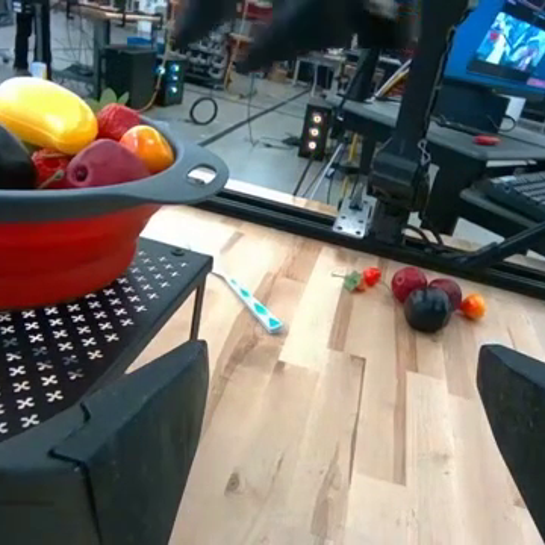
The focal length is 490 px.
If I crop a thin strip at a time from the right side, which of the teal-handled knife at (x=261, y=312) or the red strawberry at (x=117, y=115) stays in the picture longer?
the red strawberry

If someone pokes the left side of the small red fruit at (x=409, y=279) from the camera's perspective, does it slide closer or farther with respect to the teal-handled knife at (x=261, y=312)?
farther

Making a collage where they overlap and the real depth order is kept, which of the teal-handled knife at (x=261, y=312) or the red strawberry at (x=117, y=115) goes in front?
the red strawberry

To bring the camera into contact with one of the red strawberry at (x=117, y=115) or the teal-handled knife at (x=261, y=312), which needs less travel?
the red strawberry

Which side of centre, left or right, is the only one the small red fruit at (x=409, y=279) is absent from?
left

